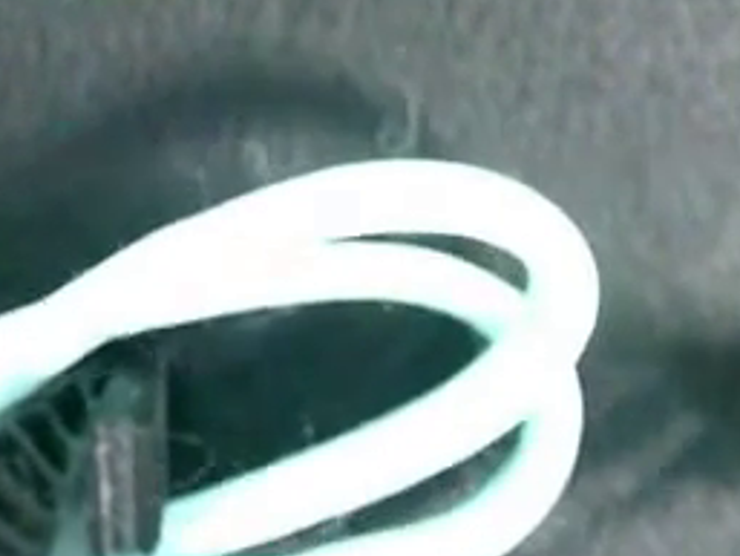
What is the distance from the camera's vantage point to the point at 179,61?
12.2 cm

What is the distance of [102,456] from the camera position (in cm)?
11.0

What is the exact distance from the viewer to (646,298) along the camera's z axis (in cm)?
13.1

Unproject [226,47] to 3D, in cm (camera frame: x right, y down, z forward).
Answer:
(-1.3, -2.2, 12.2)

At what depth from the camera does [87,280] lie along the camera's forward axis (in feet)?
0.389

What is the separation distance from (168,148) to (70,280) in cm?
1.7

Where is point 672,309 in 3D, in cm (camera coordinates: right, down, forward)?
(2.9, 0.3, 13.1)

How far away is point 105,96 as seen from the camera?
12.2 cm

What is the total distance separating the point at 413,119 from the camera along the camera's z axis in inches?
4.90

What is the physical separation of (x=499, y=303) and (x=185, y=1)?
40mm

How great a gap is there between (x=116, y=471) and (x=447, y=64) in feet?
0.158

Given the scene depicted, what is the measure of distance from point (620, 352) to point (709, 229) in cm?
1.5

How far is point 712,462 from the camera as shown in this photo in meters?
0.136

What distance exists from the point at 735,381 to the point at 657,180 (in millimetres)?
22

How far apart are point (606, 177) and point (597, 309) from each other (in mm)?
13

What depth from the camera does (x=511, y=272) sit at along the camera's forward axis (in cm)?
12.7

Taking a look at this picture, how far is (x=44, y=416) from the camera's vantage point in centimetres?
11.1

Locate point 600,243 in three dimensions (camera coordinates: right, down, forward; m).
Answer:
(0.022, -0.003, 0.129)
